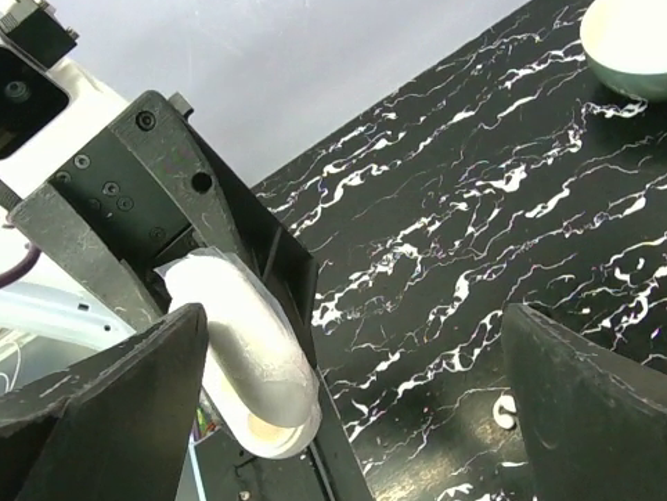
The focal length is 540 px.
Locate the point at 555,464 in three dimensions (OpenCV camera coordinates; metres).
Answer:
(0.045, 0.044, 0.108)

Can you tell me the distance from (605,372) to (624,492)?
19mm

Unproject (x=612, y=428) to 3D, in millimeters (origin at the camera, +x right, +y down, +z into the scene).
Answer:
(44, 28, 82)

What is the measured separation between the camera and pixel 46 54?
0.690ft

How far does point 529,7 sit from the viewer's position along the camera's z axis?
0.719 m

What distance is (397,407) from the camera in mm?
528

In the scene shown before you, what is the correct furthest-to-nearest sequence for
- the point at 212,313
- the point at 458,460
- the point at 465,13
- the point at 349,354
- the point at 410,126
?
the point at 465,13 → the point at 410,126 → the point at 349,354 → the point at 458,460 → the point at 212,313

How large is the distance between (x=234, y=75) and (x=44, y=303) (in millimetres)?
382

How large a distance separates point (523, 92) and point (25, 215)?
0.594m

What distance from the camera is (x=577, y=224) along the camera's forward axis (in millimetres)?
536

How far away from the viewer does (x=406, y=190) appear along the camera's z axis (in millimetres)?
656

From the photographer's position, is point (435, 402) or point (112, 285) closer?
point (112, 285)

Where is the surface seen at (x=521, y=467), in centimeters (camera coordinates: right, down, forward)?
(15.9, 18.4, 45.3)

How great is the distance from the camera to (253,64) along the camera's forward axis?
2.303 feet

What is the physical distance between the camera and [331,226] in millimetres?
681

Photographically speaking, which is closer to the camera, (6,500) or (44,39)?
(6,500)

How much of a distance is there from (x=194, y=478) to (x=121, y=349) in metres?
0.536

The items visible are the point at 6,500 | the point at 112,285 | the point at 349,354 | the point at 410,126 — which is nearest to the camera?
the point at 6,500

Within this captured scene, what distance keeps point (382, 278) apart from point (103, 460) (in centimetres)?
52.6

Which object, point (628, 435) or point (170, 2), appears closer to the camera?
point (628, 435)

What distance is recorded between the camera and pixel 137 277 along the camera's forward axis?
20.2 centimetres

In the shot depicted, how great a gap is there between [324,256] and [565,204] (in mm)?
280

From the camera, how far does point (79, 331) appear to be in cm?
47.5
